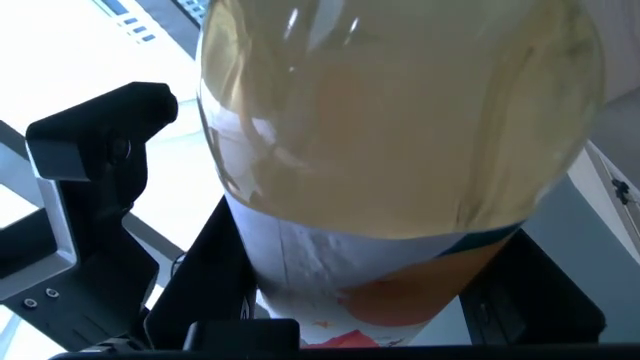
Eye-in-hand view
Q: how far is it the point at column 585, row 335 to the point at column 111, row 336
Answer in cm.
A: About 22.3cm.
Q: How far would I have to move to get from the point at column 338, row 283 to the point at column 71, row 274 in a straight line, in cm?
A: About 16.2cm.
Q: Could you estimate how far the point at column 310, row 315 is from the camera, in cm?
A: About 8.6cm.
